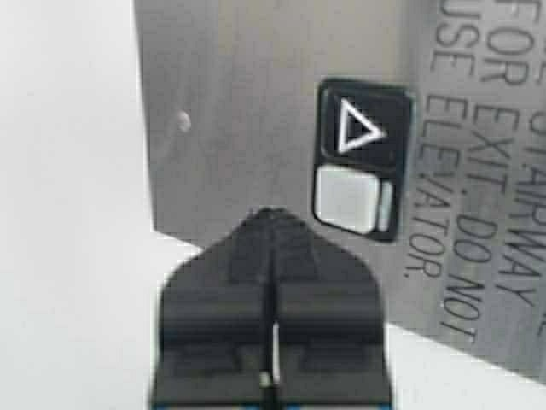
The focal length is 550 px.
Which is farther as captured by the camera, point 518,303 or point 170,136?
point 170,136

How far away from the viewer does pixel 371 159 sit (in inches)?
7.84

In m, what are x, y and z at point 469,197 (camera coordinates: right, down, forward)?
(0.058, 0.002, 0.184)

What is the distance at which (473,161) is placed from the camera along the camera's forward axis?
17.9 cm

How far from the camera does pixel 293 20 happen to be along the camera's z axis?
19.8 centimetres

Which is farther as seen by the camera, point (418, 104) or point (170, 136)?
point (170, 136)

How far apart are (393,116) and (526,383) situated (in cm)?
11.0

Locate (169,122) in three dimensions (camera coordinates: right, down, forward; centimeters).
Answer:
(-5.9, -3.2, 25.4)

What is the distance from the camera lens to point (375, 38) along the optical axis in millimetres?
183

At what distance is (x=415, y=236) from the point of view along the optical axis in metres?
0.201

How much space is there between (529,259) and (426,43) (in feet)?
0.256

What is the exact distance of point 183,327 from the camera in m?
0.153

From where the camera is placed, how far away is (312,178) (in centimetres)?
21.8

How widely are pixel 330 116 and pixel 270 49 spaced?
0.035m

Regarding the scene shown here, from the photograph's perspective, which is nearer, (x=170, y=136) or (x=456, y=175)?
(x=456, y=175)

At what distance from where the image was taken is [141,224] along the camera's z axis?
29.2cm

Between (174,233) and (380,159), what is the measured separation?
128 mm
